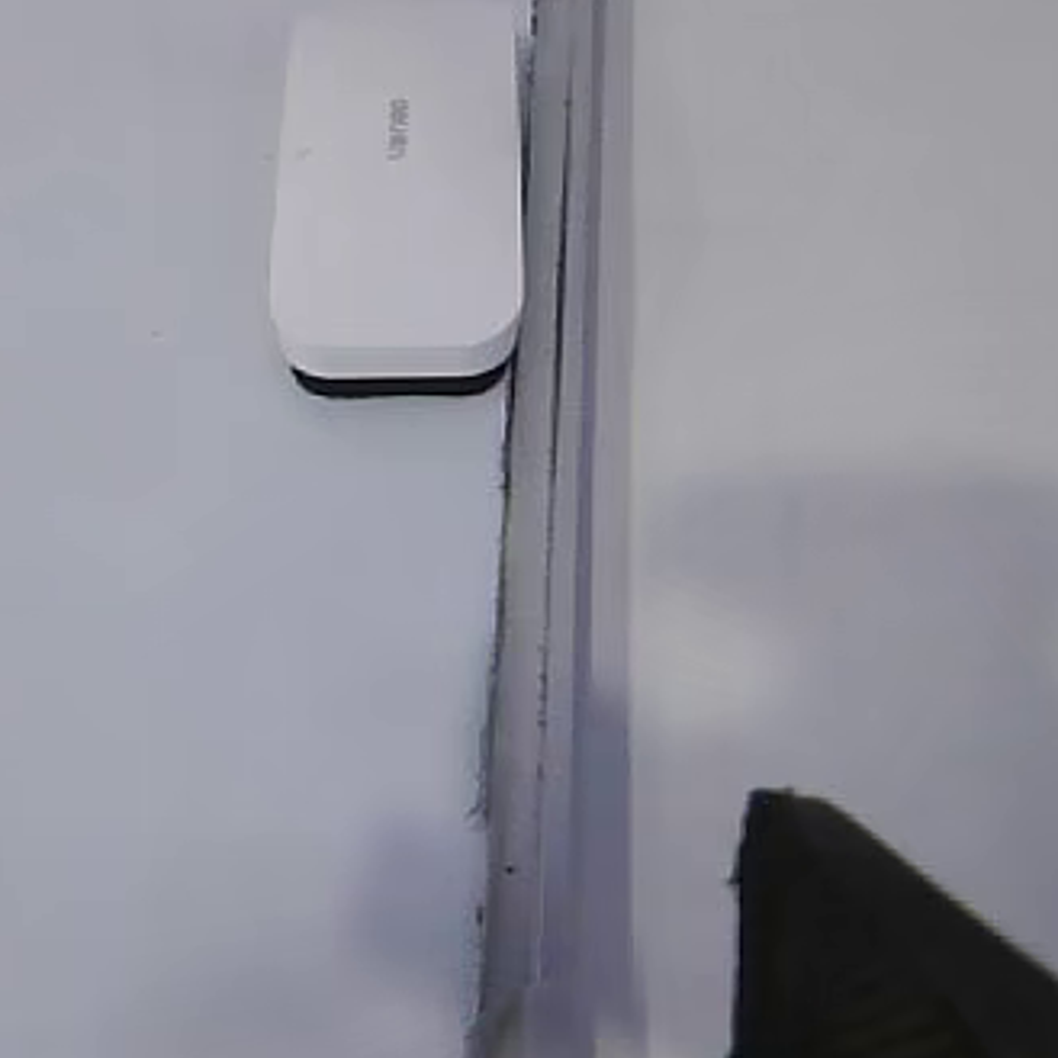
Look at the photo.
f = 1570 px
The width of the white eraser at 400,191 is 6.2 centimetres.
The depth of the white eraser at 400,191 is 40.5 centimetres.
